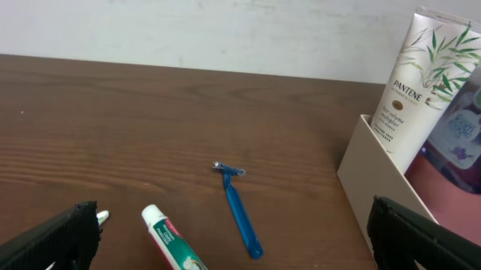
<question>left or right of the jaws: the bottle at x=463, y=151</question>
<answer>right</answer>
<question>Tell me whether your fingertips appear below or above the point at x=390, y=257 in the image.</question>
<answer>above</answer>
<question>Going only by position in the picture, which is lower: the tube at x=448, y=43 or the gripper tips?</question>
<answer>the gripper tips</answer>
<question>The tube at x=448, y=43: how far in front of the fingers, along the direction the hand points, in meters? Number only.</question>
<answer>0.164</answer>
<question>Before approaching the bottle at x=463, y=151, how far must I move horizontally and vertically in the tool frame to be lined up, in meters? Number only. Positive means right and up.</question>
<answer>(0.218, -0.072)</answer>
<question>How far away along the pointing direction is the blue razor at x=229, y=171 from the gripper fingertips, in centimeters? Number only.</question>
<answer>21.3</answer>
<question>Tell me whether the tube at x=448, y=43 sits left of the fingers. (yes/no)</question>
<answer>no</answer>
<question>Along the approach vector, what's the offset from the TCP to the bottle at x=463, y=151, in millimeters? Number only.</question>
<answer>147</answer>
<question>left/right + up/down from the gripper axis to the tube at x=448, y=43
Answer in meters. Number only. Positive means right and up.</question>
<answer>(0.182, 0.023)</answer>
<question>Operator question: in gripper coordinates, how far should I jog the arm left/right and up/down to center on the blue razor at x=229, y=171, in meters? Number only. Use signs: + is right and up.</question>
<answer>(0.001, -0.146)</answer>
